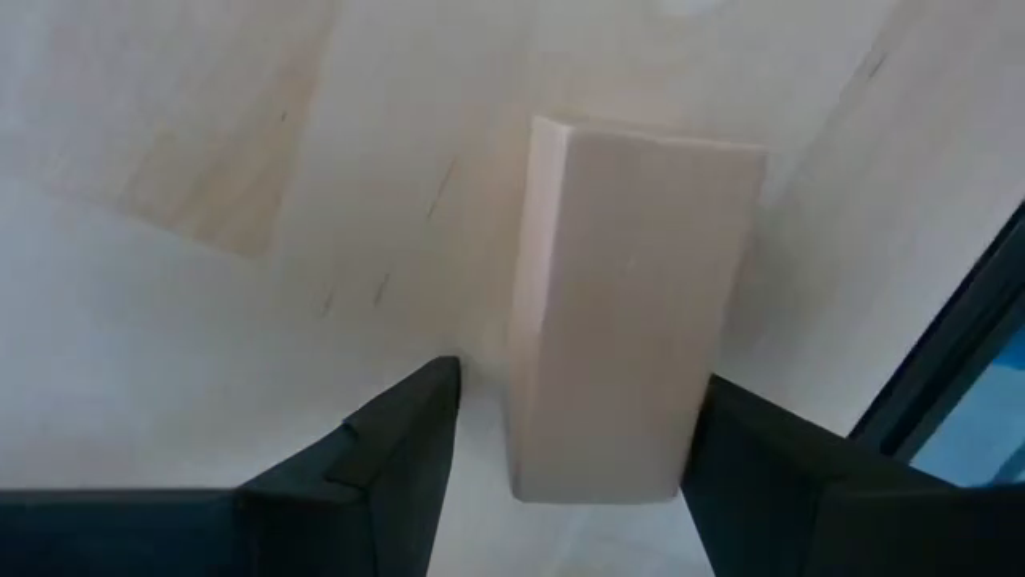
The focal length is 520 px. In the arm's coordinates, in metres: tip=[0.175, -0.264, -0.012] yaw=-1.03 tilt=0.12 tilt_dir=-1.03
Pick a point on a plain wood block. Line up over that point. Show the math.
Plain wood block: pixel (633, 305)
Where the gripper would land: (564, 383)
Error right in the image ≈ 0.004 m
Error up in the image ≈ 0.027 m
Image right, in the arm's axes = (cos(yaw), sin(yaw)) = (cos(-1.03), sin(-1.03)) = (0.515, -0.857)
Image up, in the arm's axes = (-sin(yaw), cos(yaw)) = (0.857, 0.515)
Move = error right · image right + error up · image up = 0.004 · (0.515, -0.857) + 0.027 · (0.857, 0.515) = (0.025, 0.010) m
Goal = tip + move = (0.175, -0.264) + (0.025, 0.010) = (0.200, -0.254) m
Distance to move = √(0.025² + 0.010²) = 0.027 m
Already lined up (within 0.02 m)? 0.027 ≥ 0.02, so no
